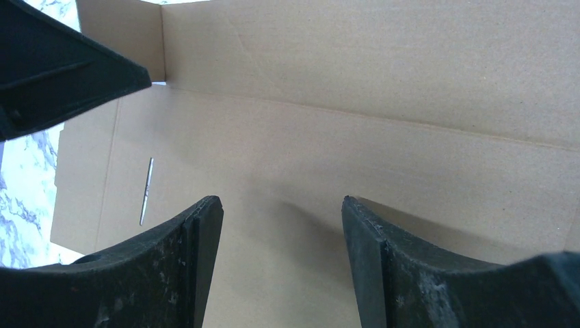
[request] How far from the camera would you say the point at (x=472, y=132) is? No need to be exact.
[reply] Around 0.13 metres.
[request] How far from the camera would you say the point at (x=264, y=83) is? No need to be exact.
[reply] Around 0.19 metres.
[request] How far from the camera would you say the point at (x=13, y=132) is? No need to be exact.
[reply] Around 0.14 metres.
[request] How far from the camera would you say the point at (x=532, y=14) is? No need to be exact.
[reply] Around 0.12 metres.
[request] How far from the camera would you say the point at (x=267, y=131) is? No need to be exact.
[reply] Around 0.18 metres.
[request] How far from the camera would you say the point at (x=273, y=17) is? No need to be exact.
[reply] Around 0.19 metres.
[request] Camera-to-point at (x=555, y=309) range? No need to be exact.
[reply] Around 0.03 metres.
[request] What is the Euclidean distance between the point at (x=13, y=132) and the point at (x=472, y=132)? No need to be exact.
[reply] Around 0.21 metres.
